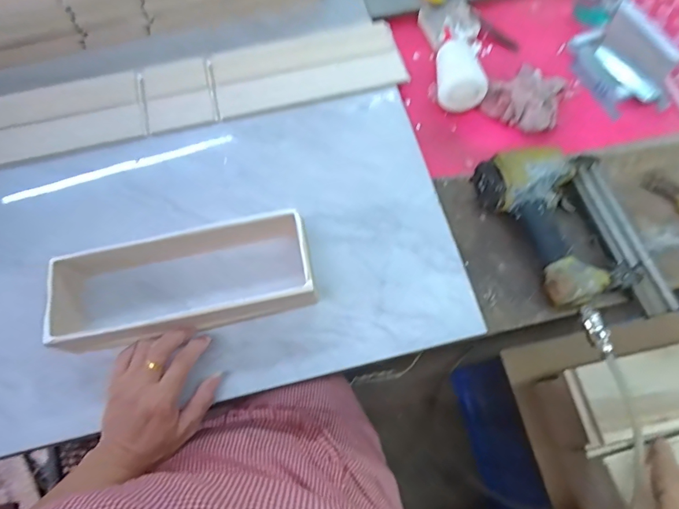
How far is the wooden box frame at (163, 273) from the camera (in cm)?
47.6
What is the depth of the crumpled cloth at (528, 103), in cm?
59.9
